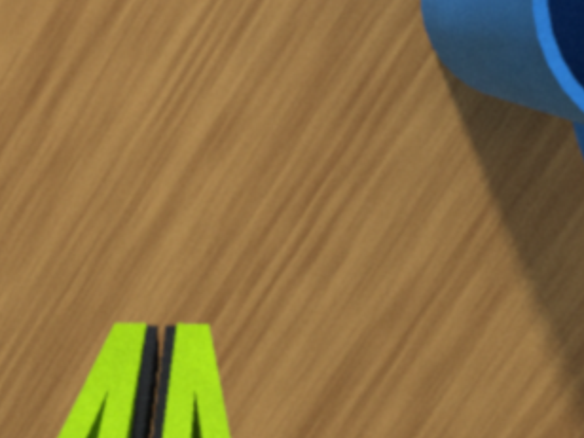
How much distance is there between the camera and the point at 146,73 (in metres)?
0.292

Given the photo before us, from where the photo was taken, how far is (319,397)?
0.320m

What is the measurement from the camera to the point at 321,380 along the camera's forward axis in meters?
0.319

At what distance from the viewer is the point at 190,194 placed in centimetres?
30.2

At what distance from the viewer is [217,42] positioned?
0.292 m

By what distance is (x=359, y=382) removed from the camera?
320 millimetres

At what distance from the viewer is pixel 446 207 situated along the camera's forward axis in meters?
0.309

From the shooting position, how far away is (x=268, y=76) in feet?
0.969
